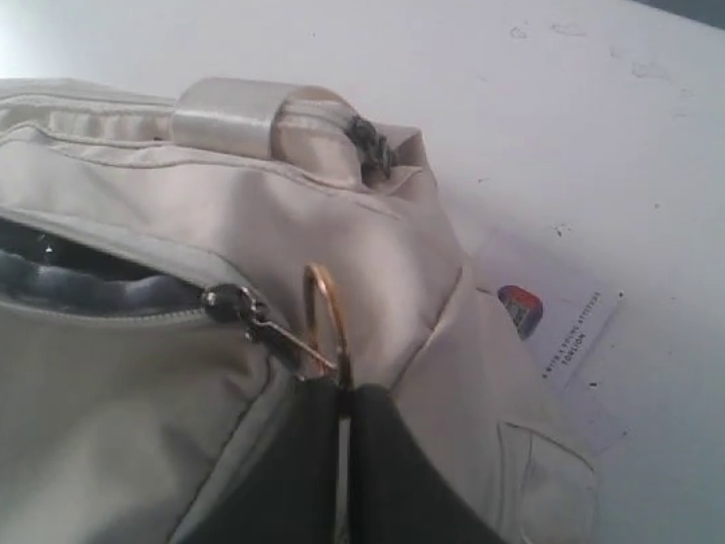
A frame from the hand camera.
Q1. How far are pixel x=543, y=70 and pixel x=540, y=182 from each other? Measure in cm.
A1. 6.9 centimeters

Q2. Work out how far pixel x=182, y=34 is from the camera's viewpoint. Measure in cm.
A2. 46.8 centimeters

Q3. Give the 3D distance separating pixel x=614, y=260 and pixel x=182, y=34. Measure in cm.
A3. 33.2 centimeters

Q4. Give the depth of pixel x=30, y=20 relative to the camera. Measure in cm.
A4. 52.6 centimeters

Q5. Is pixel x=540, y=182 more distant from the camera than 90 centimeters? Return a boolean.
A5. false

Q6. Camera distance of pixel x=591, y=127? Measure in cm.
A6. 34.9 centimeters

